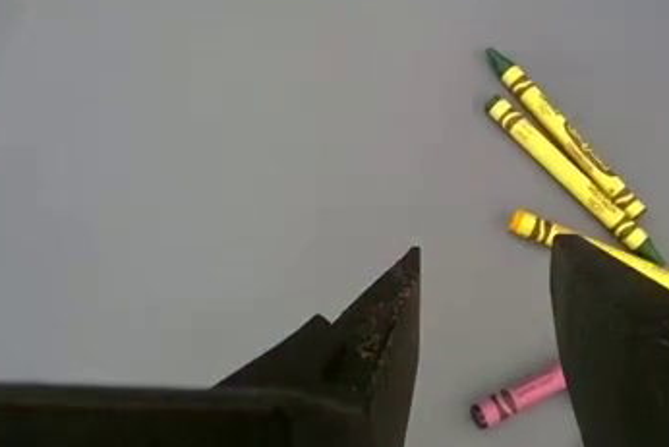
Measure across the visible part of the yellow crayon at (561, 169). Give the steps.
Physical span ≈ 8.7 cm
Endpoints: (490, 100), (656, 260)
Span in the image = √((656 - 490)² + (260 - 100)²) = 231 px
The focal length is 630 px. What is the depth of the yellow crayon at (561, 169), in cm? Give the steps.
Depth = focal length · physical span / span in the image = 630 · 8.7 / 231 = 23.7 cm
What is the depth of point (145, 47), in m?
0.241
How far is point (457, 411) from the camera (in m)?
0.207
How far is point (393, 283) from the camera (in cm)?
8.7
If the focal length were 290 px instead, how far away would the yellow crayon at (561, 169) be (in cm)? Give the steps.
Depth = focal length · physical span / span in the image = 290 · 8.7 / 231 = 10.9 cm
